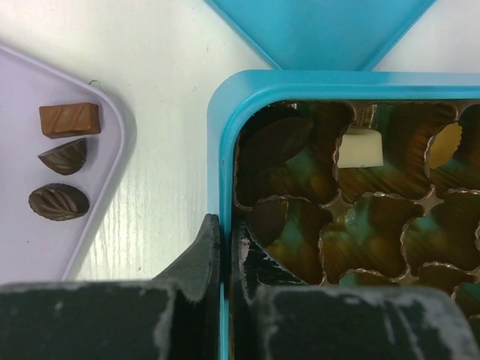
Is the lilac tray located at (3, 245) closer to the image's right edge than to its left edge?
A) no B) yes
A
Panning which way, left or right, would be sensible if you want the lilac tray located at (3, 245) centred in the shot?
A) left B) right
A
